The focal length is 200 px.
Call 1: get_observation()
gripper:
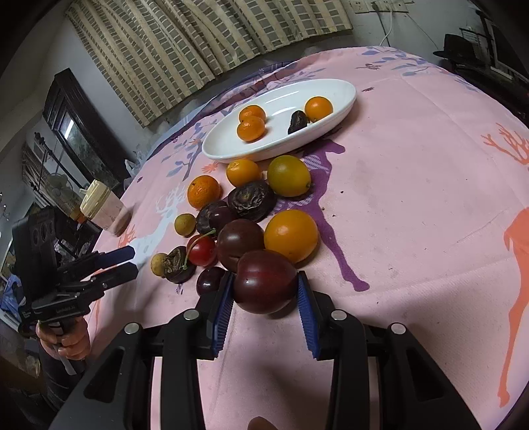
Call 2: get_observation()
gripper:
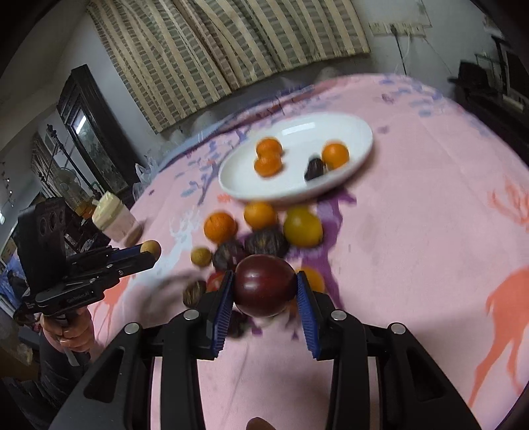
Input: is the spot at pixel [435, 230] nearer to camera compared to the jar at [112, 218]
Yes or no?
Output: Yes
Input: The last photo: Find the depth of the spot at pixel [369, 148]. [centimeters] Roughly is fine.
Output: The distance from the camera to the spot at pixel [369, 148] comes out to 22 cm.
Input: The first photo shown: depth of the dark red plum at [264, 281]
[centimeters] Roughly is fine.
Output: The dark red plum at [264, 281] appears at a camera distance of 11 cm.
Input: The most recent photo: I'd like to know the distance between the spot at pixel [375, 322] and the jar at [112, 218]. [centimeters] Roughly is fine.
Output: Measured point to point, the spot at pixel [375, 322] and the jar at [112, 218] are 46 cm apart.
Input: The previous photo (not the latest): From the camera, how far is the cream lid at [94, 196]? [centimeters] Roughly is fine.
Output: The cream lid at [94, 196] appears at a camera distance of 30 cm.
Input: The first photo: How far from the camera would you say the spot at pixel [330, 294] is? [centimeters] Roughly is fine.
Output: From where the picture was taken, the spot at pixel [330, 294] is about 12 cm away.
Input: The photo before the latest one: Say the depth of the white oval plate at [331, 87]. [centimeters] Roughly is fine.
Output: Along the camera's viewing axis, the white oval plate at [331, 87] is 28 cm out.
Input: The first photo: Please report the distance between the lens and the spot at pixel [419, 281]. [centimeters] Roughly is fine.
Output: In camera coordinates, the spot at pixel [419, 281] has a depth of 9 cm.
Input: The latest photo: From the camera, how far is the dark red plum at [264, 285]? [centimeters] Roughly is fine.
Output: The distance from the camera to the dark red plum at [264, 285] is 11 cm.
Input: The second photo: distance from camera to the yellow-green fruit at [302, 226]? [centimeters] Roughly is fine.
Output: Seen from the camera, the yellow-green fruit at [302, 226] lies at a depth of 19 cm.
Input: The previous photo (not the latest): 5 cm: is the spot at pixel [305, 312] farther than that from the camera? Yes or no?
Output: Yes
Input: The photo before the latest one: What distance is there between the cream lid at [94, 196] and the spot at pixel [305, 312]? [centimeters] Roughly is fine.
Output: The spot at pixel [305, 312] lies at a distance from the cream lid at [94, 196] of about 43 cm.
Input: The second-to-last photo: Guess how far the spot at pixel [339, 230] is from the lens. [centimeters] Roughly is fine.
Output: The range from the camera to the spot at pixel [339, 230] is 14 cm.
